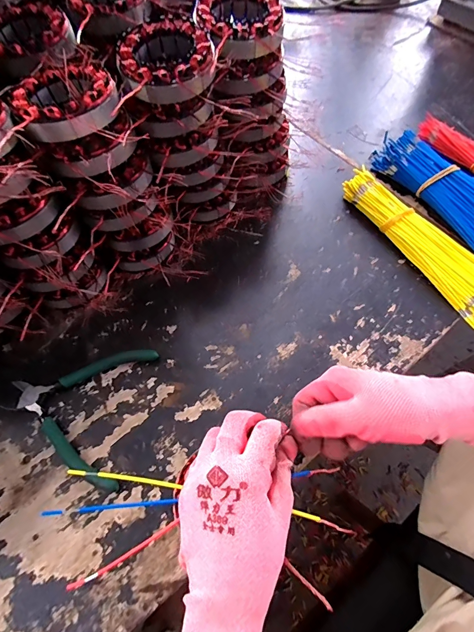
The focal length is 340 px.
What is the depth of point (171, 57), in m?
0.30
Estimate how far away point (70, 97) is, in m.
0.28
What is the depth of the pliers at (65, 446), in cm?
33.6
